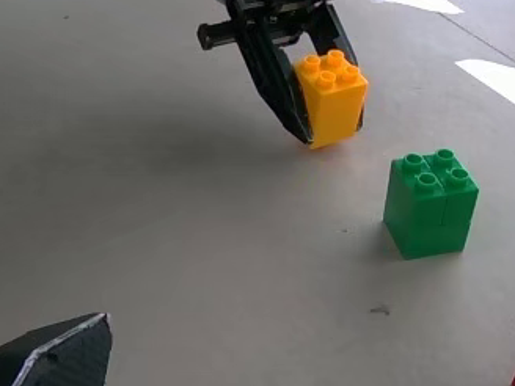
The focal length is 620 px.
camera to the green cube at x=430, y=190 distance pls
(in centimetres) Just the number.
27.3

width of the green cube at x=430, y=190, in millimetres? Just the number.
44

